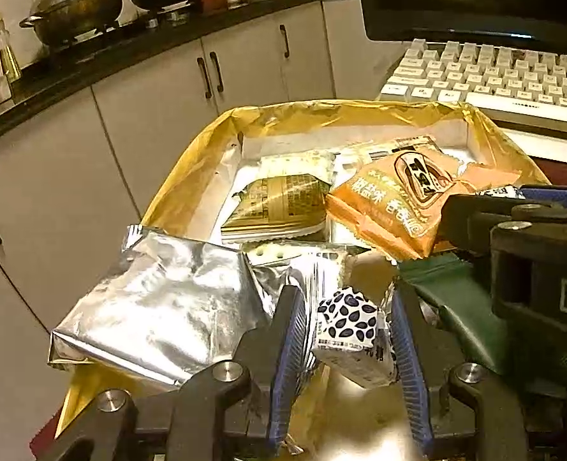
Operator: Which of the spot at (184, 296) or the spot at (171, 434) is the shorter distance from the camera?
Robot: the spot at (171, 434)
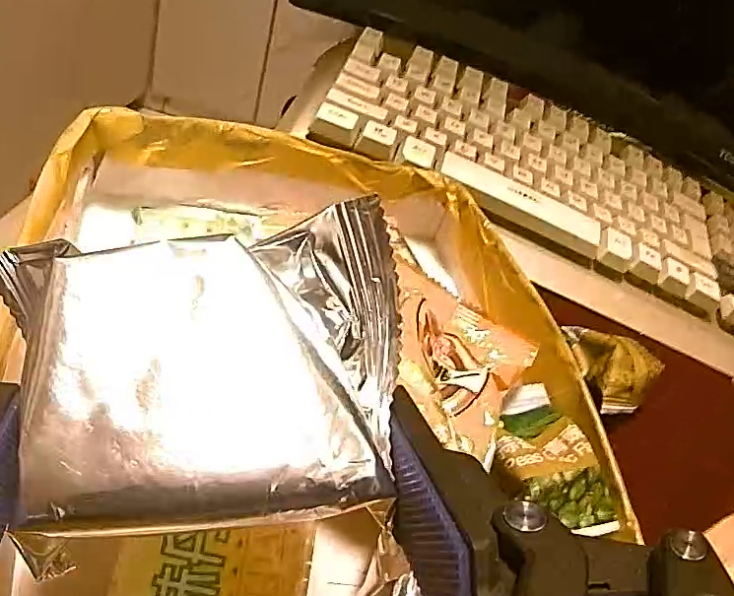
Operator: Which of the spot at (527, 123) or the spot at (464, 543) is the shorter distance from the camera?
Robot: the spot at (464, 543)
